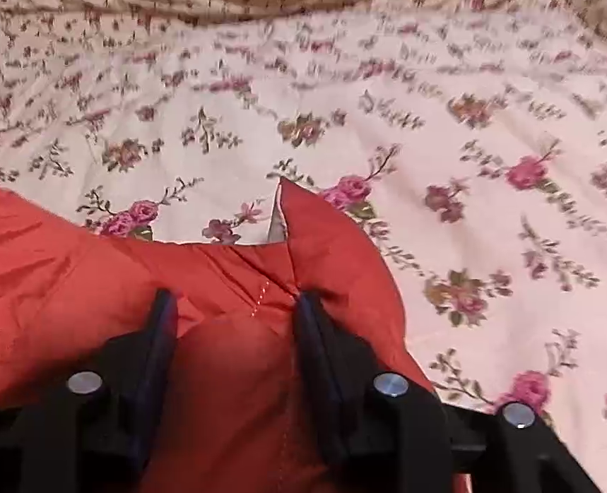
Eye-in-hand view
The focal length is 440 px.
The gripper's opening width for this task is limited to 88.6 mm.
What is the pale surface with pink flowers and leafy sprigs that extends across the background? It is a piece of fabric with a floral print, resembling a bed covering.
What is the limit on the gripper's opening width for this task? 88.6 mm
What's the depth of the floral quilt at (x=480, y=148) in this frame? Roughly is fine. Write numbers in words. Two hundred fourteen millimetres
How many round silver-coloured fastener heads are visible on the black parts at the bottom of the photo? There are three round silver-coloured fastener heads visible.
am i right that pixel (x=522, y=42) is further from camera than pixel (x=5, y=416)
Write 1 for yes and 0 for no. 1
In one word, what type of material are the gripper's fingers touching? Fabric
